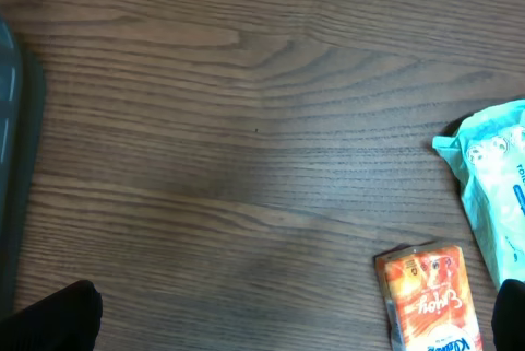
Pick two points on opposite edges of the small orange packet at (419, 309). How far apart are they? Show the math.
Physical span ≈ 5.4 cm
Edge pixels: (389, 316), (471, 299)
Span in pixels = √((471 − 389)² + (316 − 299)²) = 84 px
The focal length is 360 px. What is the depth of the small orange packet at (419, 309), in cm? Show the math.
Depth = focal length × physical span ÷ span in pixels = 360 × 5.4 ÷ 84 = 23.1 cm
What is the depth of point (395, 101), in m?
0.257
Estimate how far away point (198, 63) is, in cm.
25.6
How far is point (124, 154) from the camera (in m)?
0.253
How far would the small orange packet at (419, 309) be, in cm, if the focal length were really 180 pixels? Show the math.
Depth = focal length × physical span ÷ span in pixels = 180 × 5.4 ÷ 84 = 11.6 cm
